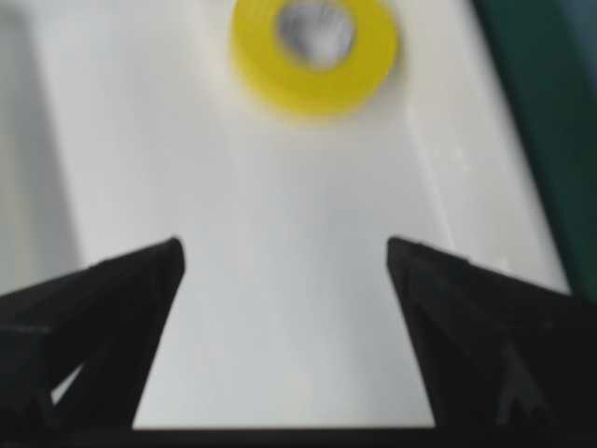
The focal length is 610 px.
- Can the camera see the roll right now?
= yes
